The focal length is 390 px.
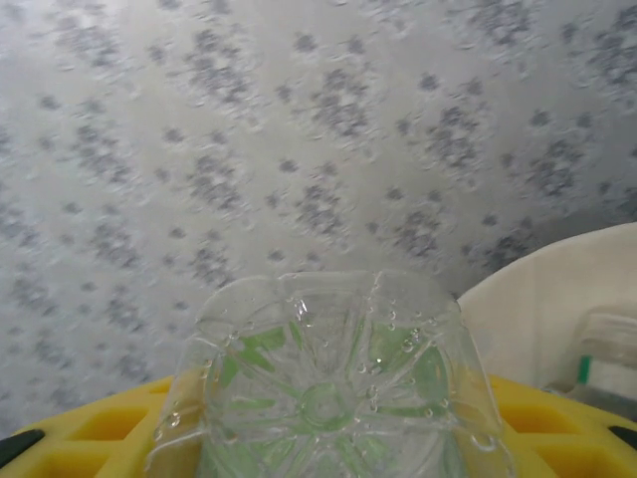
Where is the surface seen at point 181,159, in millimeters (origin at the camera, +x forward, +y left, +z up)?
(295, 105, 61)

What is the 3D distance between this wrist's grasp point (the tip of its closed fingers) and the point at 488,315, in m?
0.191

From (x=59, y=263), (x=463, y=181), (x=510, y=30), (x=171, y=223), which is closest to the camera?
(x=510, y=30)

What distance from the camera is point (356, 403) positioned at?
0.073m

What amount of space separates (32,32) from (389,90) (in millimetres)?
236

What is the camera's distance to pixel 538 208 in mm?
318

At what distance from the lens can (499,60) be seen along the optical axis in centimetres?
25.5

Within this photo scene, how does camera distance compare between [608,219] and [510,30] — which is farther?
[608,219]

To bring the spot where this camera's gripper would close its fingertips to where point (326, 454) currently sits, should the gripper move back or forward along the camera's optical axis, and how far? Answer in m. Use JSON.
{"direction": "back", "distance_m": 0.027}

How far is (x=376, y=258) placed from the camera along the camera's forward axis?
34.7cm

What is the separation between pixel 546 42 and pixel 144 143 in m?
0.286

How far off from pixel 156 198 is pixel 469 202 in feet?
0.832

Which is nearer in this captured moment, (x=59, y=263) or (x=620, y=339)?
(x=620, y=339)

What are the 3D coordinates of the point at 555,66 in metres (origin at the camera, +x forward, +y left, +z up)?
(0.257, -0.158, 0.116)

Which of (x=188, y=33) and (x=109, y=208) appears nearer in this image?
(x=188, y=33)

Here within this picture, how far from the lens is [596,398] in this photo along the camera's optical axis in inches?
10.91

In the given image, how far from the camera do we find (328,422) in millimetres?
70

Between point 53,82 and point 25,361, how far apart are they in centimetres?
33.1

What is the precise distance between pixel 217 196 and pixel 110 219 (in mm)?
96

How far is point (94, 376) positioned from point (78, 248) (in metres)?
0.189

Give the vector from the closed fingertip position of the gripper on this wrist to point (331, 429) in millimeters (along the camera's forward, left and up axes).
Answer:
(-24, -1, 1)

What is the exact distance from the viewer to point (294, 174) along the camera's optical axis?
0.302 metres

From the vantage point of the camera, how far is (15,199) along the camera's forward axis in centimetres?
31.6

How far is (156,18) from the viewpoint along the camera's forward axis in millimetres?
243

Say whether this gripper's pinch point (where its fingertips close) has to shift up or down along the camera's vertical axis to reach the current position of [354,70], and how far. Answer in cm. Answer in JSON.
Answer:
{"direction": "up", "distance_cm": 14.9}

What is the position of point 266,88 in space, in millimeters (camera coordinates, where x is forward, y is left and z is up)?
(266, 37, 104)

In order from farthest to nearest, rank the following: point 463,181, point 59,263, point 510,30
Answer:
1. point 59,263
2. point 463,181
3. point 510,30
